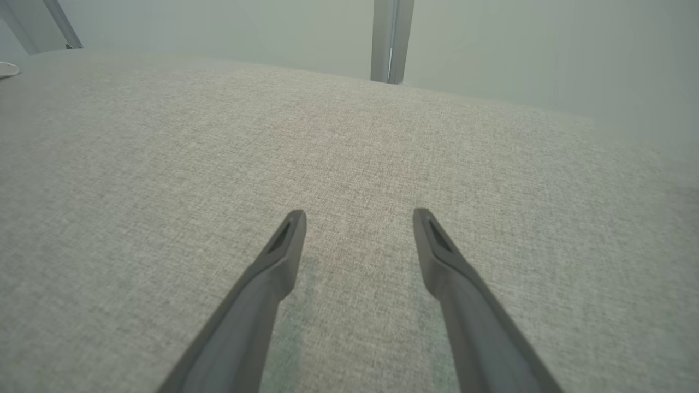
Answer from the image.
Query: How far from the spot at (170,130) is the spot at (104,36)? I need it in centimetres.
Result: Roughly 95.0 cm
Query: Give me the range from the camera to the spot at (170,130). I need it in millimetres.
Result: Roughly 194 mm
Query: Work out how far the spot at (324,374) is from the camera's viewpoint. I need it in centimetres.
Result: Roughly 9.2 cm
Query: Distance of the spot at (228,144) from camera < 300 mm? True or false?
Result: True
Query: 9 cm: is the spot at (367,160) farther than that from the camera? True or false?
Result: True
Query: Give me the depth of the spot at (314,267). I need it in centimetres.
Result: Roughly 11.9 cm
